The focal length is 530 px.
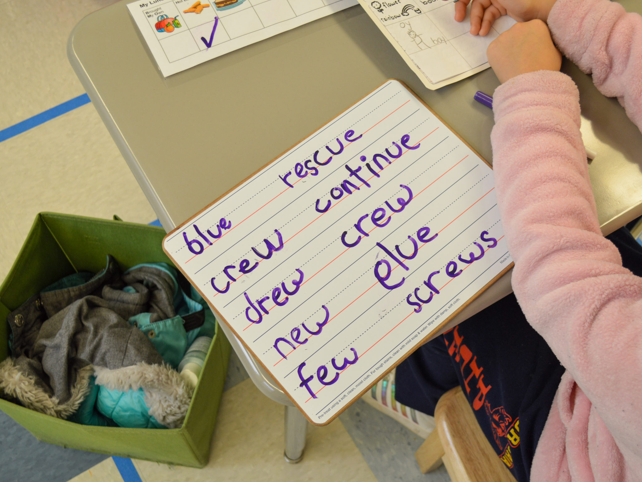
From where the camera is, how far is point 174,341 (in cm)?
89

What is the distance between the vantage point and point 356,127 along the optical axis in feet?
1.67

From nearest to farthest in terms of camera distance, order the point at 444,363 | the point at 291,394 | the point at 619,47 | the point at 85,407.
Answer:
the point at 291,394, the point at 619,47, the point at 444,363, the point at 85,407

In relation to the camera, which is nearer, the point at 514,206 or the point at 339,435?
the point at 514,206

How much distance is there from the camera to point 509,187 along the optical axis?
45 centimetres

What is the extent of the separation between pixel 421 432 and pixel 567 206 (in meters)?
0.62

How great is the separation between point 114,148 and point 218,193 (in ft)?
2.81

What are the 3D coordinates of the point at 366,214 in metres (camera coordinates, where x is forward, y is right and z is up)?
(0.47, 0.04, 0.02)

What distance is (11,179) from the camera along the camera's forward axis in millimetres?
1187

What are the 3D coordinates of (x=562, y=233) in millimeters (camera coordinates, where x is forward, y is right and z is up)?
(424, 197, 6)

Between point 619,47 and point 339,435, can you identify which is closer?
point 619,47

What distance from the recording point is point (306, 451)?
0.98m

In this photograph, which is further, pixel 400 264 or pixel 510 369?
pixel 510 369

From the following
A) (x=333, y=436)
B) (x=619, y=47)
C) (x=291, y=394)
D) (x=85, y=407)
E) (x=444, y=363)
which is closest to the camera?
(x=291, y=394)

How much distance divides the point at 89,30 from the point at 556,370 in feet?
2.02

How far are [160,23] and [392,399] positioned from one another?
684mm

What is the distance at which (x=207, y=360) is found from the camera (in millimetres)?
824

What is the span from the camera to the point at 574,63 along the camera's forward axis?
21.4 inches

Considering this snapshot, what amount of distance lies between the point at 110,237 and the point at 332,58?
1.69 ft

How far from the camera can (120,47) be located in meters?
0.55

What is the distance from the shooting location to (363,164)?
49 centimetres

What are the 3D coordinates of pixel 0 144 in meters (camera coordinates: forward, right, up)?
(1.22, -0.72, 0.22)

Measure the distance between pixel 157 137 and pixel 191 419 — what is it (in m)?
0.48
